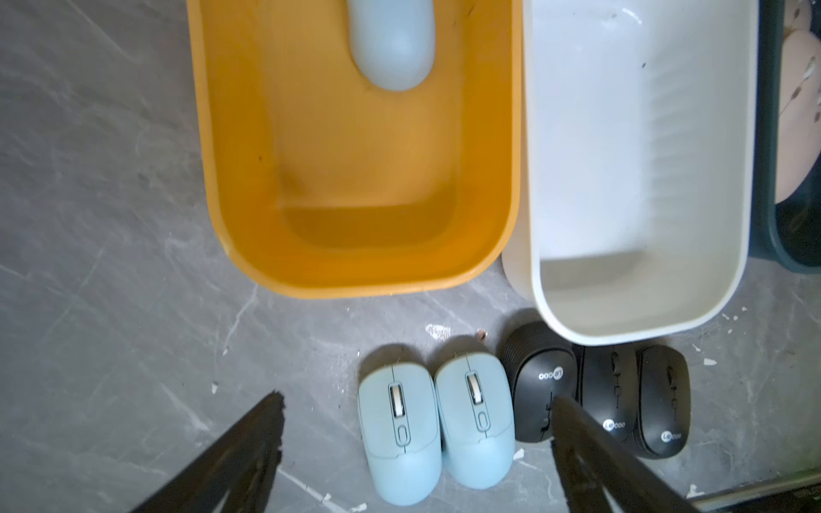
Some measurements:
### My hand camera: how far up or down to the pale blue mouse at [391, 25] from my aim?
Jog 123 millimetres up.

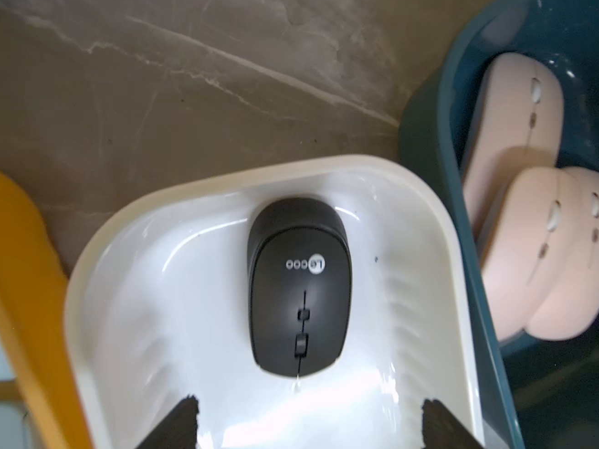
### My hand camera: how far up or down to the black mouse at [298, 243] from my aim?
Jog 16 millimetres up.

